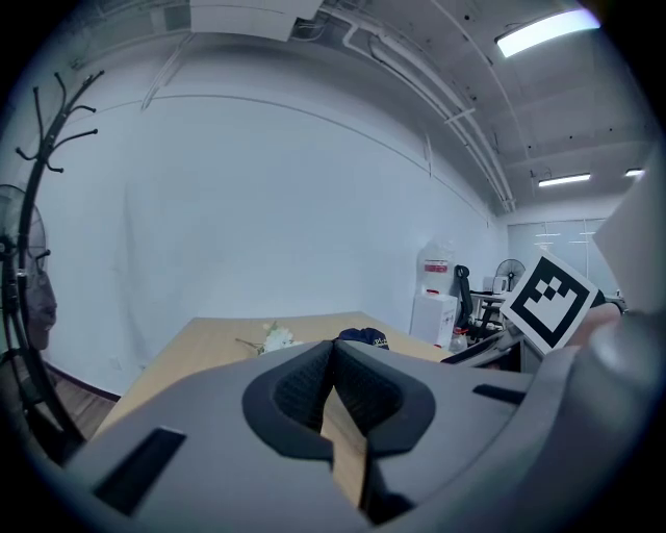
What's the z-distance of pixel x=468, y=264 from the camera? Reply in plain English.
=> Close to 211.3cm.
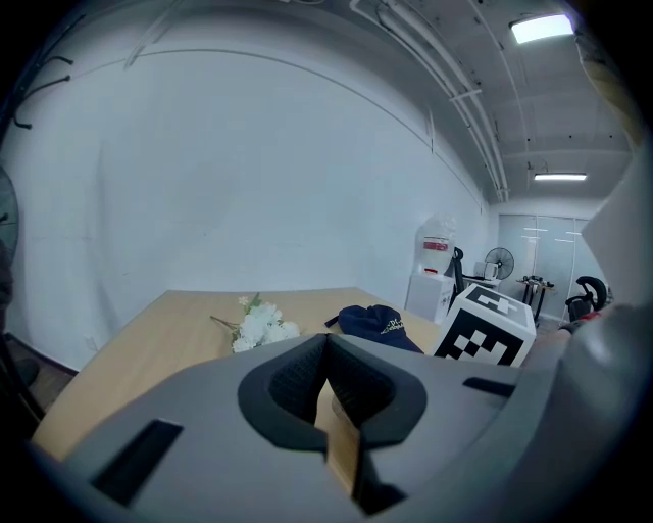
What's the z-distance of pixel x=468, y=270 from the camera? Reply in plain English.
=> Close to 236.2cm.
